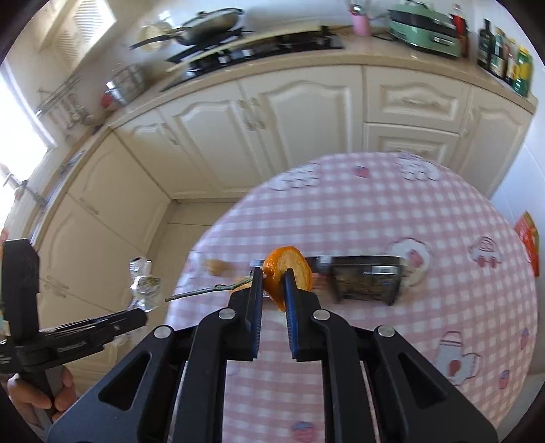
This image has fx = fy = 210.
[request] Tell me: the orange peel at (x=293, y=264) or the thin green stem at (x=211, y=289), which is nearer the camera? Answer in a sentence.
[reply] Between the orange peel at (x=293, y=264) and the thin green stem at (x=211, y=289), the one closer to the camera is the orange peel.
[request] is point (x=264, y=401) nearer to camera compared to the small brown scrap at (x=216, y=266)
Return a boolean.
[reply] True
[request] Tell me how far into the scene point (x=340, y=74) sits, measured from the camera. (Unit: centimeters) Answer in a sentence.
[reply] Seen from the camera, point (x=340, y=74) lies at a depth of 49.5 centimeters.
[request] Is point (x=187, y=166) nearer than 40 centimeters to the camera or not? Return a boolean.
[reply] False
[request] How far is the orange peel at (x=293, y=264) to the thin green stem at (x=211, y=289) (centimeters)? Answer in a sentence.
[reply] A straight line from the orange peel at (x=293, y=264) to the thin green stem at (x=211, y=289) would be 15.7 centimeters long.
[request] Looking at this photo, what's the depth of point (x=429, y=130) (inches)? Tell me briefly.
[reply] In camera coordinates, point (x=429, y=130) has a depth of 21.5 inches.
